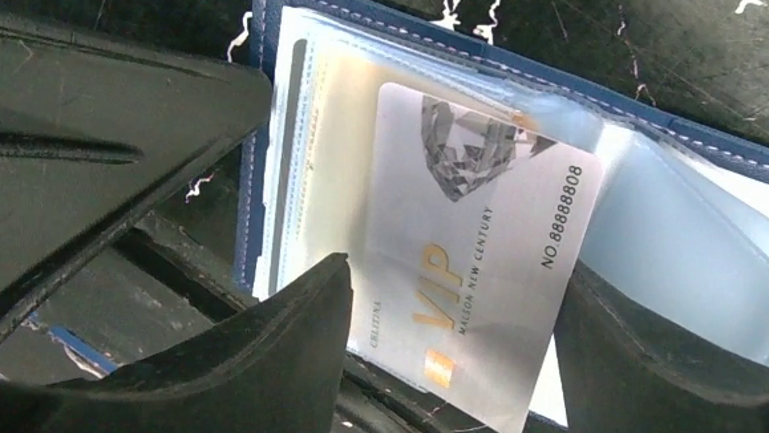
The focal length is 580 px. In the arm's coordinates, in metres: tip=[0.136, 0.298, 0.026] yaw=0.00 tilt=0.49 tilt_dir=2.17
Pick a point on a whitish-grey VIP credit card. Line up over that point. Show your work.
Whitish-grey VIP credit card: pixel (485, 190)
Spot straight below the gripper: (449, 264)
Offset right in the image: about 0.010 m
Offset up in the image: about 0.024 m
Image right, in the arm's axes = (cos(yaw), sin(yaw)) = (cos(0.00), sin(0.00)) = (1.000, 0.000)
Image up, in the arm's axes = (-sin(yaw), cos(yaw)) = (0.000, 1.000)
Move = offset right * image right + offset up * image up = 0.010 * (1.000, 0.000) + 0.024 * (0.000, 1.000) = (0.010, 0.024) m
New position = tip + move = (0.136, 0.298) + (0.010, 0.024) = (0.146, 0.322) m
Distance to move = sqrt(0.010^2 + 0.024^2) = 0.026 m
Lined up already (within 0.02 m)? 0.026 >= 0.02, so no
